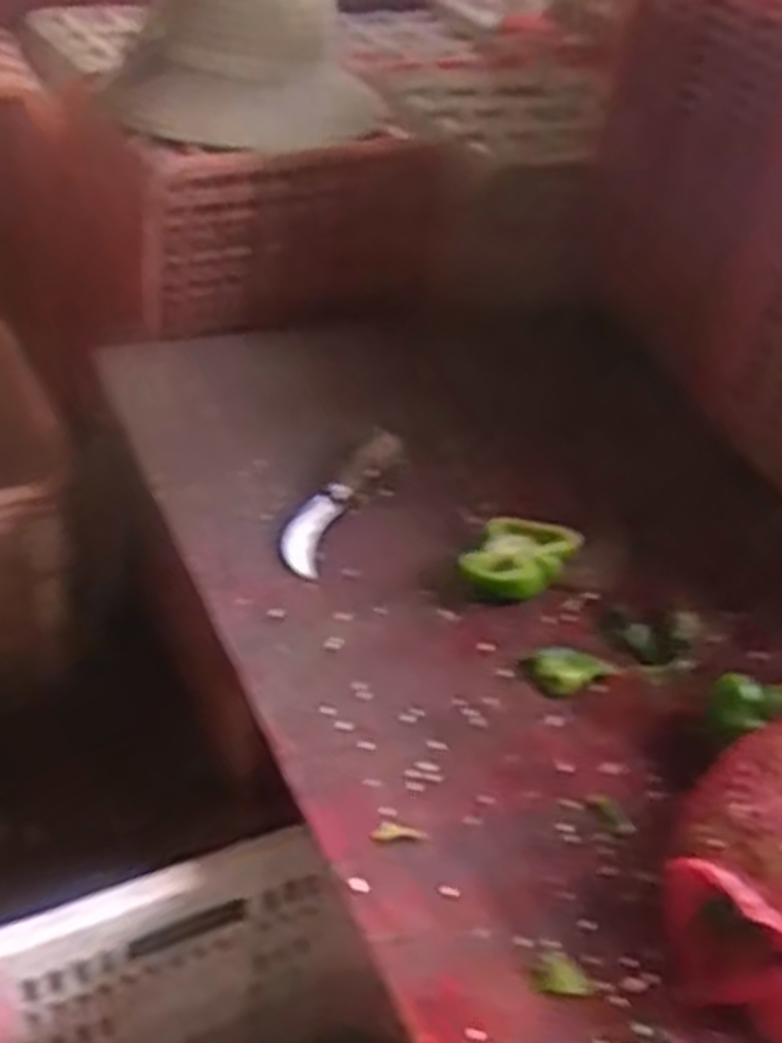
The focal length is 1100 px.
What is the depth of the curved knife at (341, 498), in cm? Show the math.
Edge pixels: (387, 430), (288, 569)
Real size parallel to the image plane ≈ 13.3 cm
Apparent size = √((387 - 288)² + (569 - 430)²) = 171 px
Distance = focal length × real size / apparent size = 1100 × 13.3 / 171 = 85.6 cm
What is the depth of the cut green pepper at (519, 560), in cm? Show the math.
Edge pixels: (458, 556), (573, 556)
Real size parallel to the image plane ≈ 8.4 cm
Apparent size = 573 - 458 = 115 px
Distance = focal length × real size / apparent size = 1100 × 8.4 / 115 = 80.3 cm
